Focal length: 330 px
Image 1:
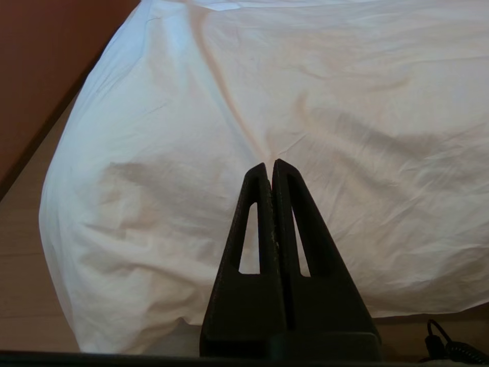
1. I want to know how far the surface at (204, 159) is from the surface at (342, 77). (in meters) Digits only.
0.185
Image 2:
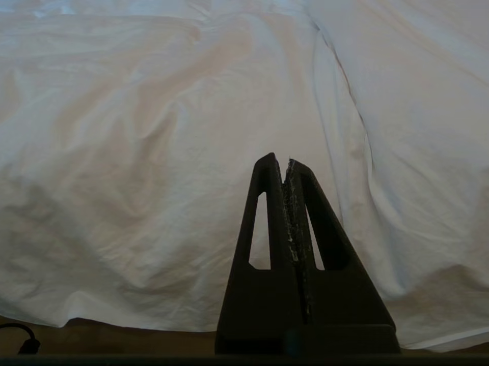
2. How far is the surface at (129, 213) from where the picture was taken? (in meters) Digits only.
0.372
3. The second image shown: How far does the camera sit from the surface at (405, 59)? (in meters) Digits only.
0.374
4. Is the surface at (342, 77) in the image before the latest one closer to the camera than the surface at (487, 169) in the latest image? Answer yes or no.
No.
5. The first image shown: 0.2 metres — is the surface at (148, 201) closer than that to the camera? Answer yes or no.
No.
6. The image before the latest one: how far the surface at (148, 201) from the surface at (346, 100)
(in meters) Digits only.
0.242
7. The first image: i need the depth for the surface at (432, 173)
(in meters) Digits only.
0.346
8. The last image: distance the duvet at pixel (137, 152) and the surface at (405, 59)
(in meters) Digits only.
0.324
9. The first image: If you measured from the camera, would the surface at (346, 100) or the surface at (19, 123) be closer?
surface at (346, 100)
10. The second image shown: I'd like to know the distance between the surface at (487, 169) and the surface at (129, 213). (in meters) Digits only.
0.373
